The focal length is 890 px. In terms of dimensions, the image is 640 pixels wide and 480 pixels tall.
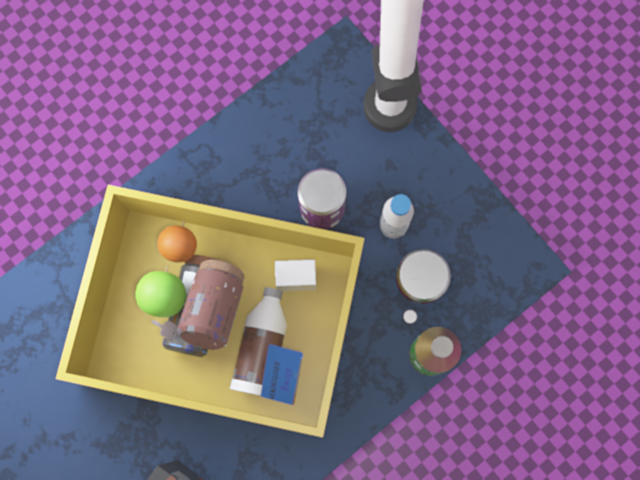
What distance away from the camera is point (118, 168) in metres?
2.22

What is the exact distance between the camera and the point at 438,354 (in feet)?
4.18

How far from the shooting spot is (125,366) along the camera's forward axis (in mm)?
1427

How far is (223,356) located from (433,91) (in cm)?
109.0

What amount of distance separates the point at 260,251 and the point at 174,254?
162mm

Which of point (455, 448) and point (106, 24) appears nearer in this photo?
point (455, 448)

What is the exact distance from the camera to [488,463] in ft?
6.79

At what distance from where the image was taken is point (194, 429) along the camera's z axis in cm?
141.0

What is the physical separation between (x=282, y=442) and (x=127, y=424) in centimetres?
24.7

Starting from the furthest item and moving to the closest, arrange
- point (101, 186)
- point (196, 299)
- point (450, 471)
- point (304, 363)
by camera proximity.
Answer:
point (101, 186) → point (450, 471) → point (304, 363) → point (196, 299)

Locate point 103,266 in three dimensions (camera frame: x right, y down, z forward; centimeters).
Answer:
(-33.8, 4.1, 139.3)

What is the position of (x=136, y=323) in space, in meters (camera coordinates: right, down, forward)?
(-0.296, 0.135, 1.441)

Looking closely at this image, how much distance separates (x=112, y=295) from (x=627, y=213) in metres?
1.32

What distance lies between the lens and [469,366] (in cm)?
211.5

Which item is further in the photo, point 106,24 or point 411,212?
point 106,24

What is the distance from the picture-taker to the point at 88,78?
2.27 m

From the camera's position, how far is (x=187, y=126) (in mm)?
2240
